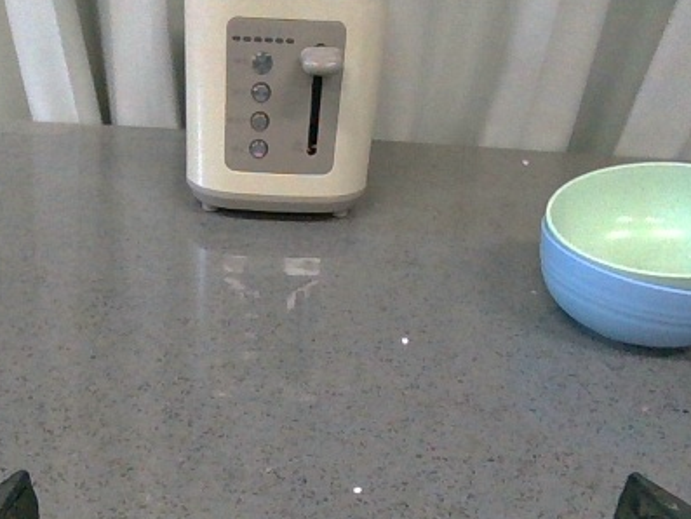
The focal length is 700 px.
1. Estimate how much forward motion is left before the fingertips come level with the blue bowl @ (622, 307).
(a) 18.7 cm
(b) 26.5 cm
b
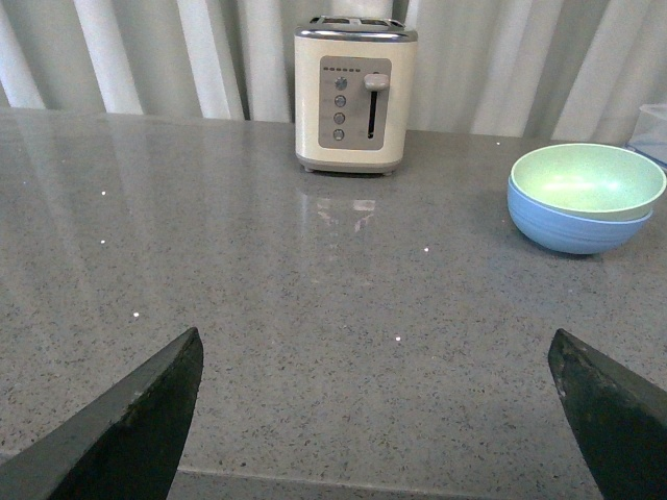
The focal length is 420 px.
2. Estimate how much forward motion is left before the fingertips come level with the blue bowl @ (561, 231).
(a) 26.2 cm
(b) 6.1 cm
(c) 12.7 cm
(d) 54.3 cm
a
